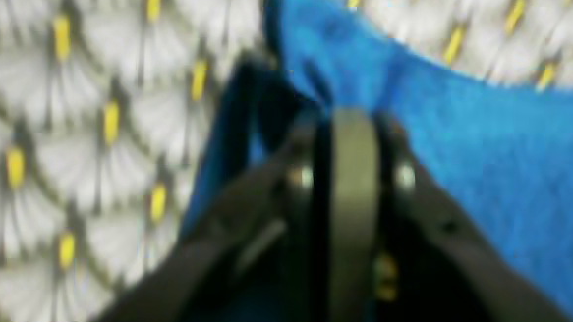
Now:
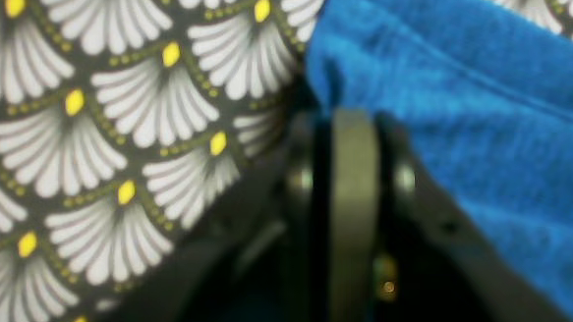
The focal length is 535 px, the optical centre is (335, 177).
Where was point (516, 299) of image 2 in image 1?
on the gripper
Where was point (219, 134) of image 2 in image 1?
out of view
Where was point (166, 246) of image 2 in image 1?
out of view
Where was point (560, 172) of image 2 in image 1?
out of view
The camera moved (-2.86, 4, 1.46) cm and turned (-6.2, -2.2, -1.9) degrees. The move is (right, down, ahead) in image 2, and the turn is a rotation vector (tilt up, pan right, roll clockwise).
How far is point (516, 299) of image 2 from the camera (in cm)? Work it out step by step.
Match in image 1: it moves with the camera, so can't triangulate
Estimated depth ≈ 7.1 cm
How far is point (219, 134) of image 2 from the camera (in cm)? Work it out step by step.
Match in image 1: out of view, so can't triangulate
Estimated depth ≈ 15.4 cm
